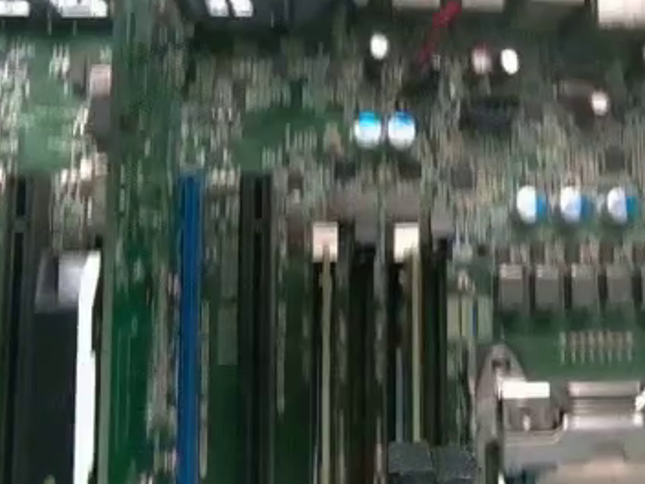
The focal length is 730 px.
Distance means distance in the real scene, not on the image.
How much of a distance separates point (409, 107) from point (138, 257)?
0.307ft

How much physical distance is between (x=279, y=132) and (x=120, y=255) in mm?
80

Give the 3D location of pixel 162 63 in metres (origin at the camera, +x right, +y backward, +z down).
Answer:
(-0.036, -0.166, -0.041)

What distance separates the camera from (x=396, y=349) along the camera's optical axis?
0.20 m

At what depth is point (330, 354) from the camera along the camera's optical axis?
0.655 ft

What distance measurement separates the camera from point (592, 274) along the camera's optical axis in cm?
20.0

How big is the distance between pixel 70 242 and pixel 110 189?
74 mm

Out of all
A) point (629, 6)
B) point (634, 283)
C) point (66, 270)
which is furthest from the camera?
point (634, 283)

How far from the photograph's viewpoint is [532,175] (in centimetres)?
20.6

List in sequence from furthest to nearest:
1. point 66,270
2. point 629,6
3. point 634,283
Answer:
point 634,283
point 629,6
point 66,270

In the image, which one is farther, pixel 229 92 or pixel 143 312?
pixel 229 92

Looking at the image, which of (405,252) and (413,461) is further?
(405,252)

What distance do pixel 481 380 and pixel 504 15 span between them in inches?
4.04

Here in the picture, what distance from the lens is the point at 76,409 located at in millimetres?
134

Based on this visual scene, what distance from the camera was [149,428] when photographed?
0.528ft

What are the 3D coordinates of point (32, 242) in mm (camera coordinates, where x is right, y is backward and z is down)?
(-76, -198, 0)

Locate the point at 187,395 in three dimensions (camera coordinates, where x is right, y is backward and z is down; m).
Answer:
(-0.035, -0.197, 0.040)

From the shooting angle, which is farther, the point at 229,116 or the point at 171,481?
the point at 229,116

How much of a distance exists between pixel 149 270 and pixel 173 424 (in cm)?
4.5

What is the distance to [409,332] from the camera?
20.1cm

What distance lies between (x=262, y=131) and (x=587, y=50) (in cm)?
9.7

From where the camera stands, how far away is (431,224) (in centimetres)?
18.9

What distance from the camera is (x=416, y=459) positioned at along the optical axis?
0.491ft
